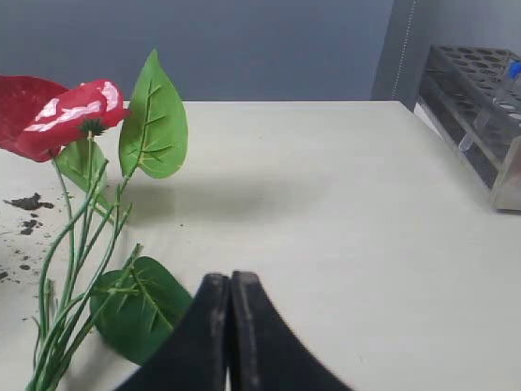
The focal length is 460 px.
the red bloom horizontal side vs hand - left
the red bloom along-axis offset from the gripper tips - 12.6 in
